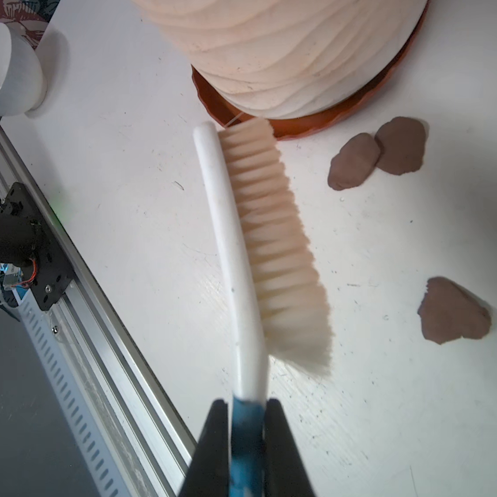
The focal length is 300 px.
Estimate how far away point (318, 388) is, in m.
0.245
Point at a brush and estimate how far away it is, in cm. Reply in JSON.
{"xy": [271, 278], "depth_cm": 8.8}
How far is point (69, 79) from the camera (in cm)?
44.5
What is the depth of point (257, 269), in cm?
8.9
